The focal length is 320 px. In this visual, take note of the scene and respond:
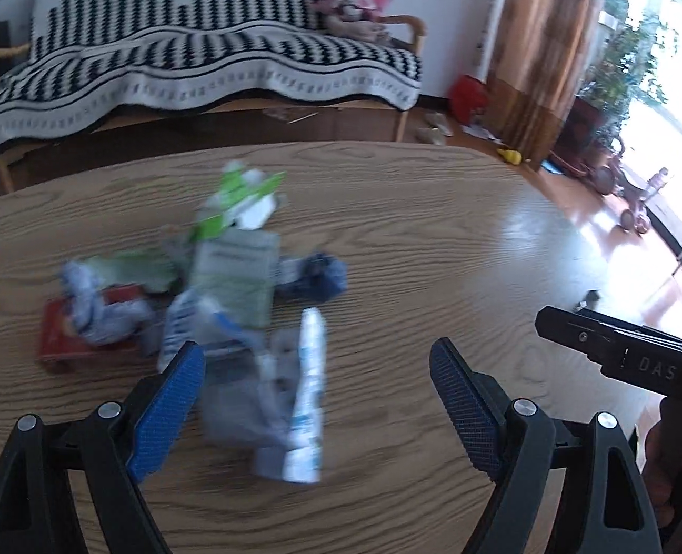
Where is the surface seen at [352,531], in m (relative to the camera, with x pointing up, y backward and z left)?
(-0.153, -0.150, -0.011)

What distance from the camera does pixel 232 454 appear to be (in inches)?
6.61

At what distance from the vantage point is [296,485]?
0.538 ft

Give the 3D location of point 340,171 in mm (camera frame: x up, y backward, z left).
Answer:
(133, -393, -1)

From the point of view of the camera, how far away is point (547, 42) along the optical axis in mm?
1268

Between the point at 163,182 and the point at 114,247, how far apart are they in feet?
0.36

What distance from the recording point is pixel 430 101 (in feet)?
6.63

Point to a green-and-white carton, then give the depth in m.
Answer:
[238,210], 0.220 m

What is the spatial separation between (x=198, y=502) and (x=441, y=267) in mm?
286

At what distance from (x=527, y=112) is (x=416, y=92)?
3.577ft

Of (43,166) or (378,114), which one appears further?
(378,114)

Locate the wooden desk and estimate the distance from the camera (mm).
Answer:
(417, 241), 331 mm

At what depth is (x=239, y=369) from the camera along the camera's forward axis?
0.532 ft

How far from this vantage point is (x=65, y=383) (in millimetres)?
159

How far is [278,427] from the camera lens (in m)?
0.15

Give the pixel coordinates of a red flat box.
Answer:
[74,331]

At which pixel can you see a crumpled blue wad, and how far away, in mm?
[318,277], 228 mm

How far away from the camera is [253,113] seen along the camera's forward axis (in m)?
1.48

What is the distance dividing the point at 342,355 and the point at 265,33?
1.20 metres

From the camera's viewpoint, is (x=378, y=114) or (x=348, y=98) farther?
(x=378, y=114)

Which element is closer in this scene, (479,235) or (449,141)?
(479,235)
